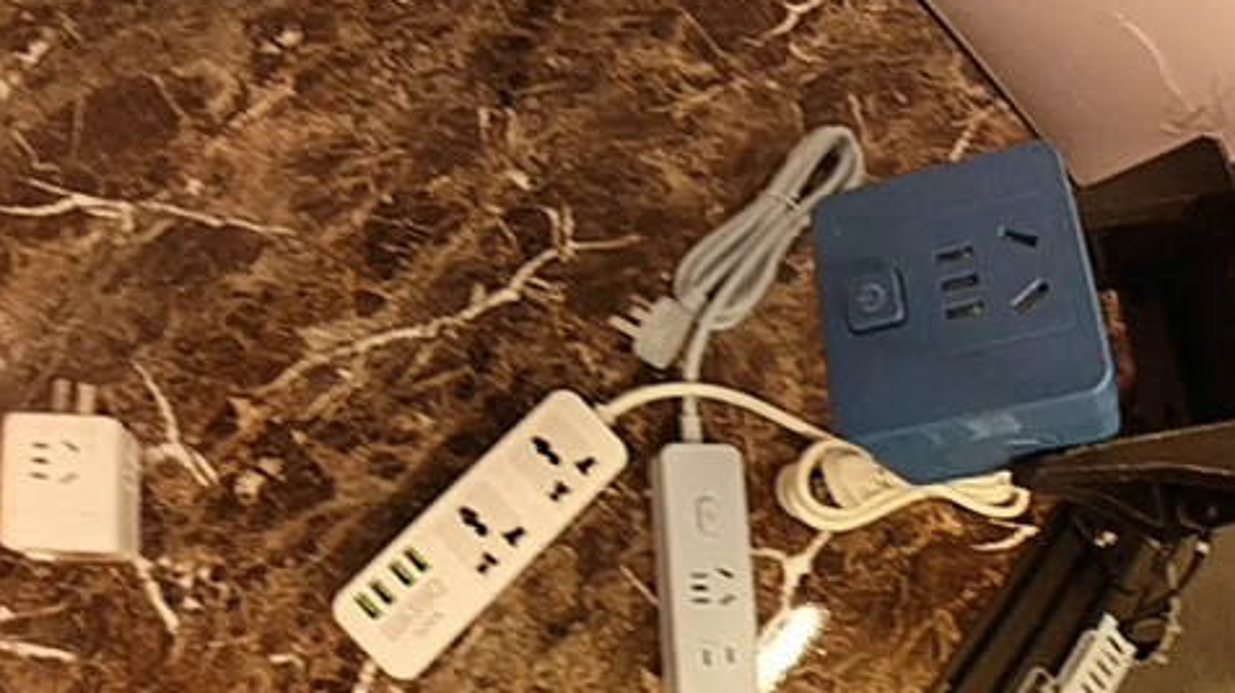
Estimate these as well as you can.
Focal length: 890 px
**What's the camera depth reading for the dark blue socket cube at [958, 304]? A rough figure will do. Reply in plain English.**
Somewhere near 179 millimeters.

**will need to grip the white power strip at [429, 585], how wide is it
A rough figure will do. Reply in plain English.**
Looks like 50 millimeters.

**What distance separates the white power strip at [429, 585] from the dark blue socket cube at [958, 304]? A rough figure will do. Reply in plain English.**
It comes to 291 millimeters.

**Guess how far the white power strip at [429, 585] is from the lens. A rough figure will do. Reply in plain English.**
That's 369 millimeters.

